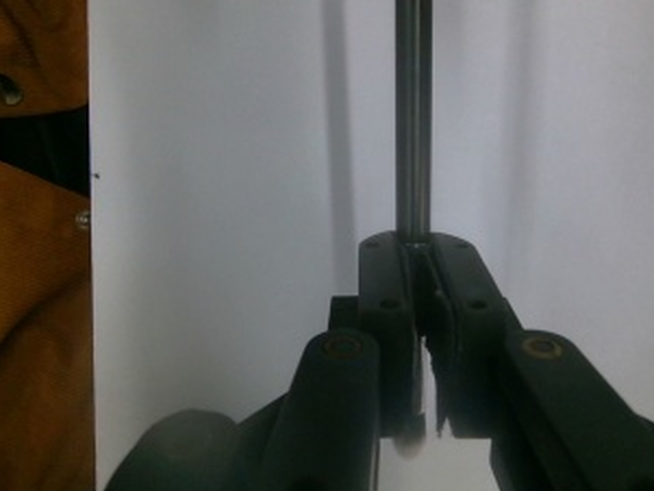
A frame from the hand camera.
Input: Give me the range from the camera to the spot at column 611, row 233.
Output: 15.9 centimetres, roughly.
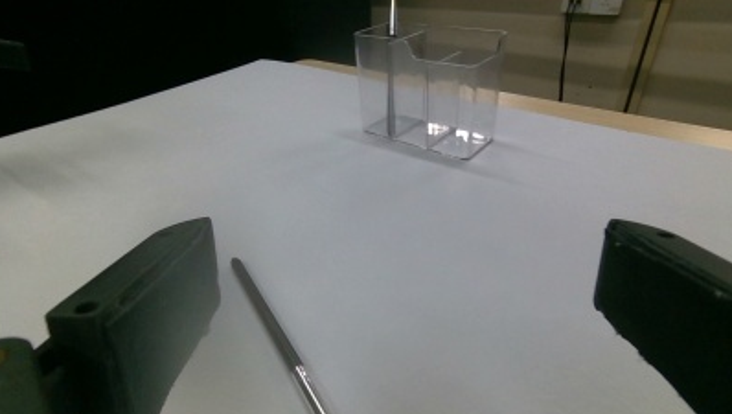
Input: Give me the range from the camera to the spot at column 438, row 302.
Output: 22.7 centimetres, roughly.
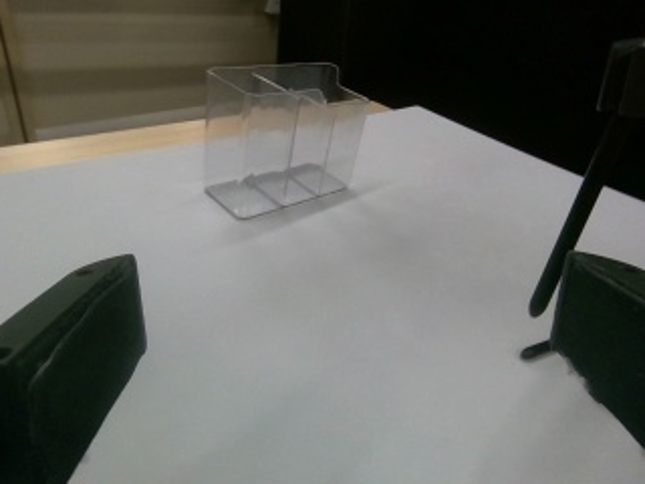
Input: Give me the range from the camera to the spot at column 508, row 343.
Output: 28.1 centimetres, roughly.
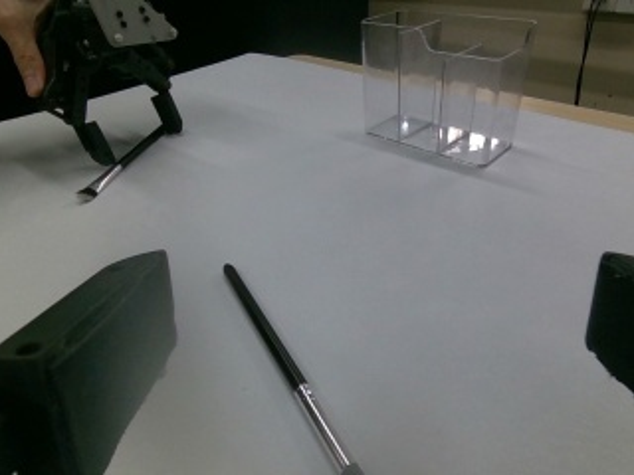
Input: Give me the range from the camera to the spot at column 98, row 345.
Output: 6.4 centimetres, roughly.
